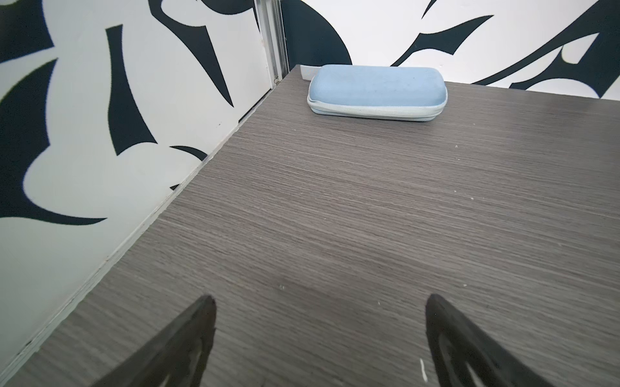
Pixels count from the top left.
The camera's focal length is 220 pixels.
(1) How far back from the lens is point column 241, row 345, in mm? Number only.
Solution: 137
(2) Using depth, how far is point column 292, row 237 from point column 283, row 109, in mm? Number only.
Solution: 210
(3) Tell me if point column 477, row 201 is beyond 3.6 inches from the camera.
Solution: Yes.
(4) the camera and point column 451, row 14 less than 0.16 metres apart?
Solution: No.
